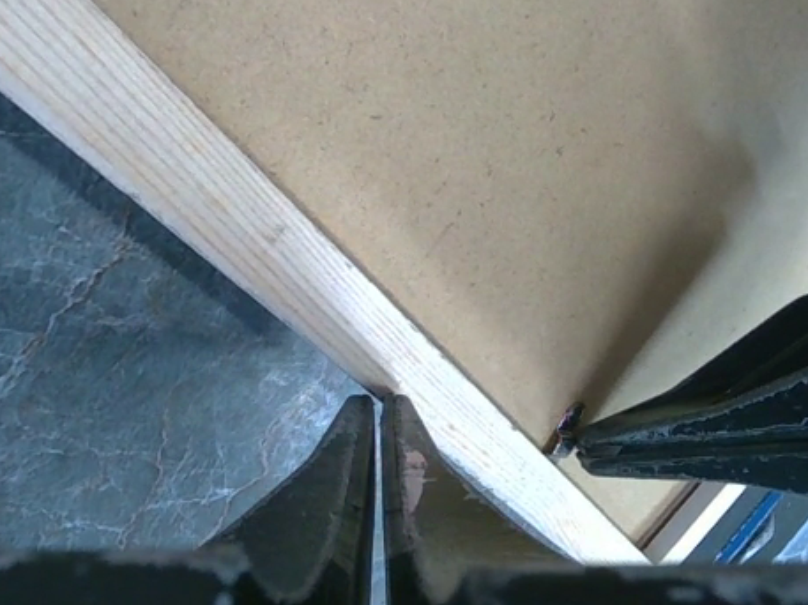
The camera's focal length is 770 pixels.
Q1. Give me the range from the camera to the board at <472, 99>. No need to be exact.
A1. 14 centimetres.

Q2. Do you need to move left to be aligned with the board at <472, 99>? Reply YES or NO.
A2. NO.

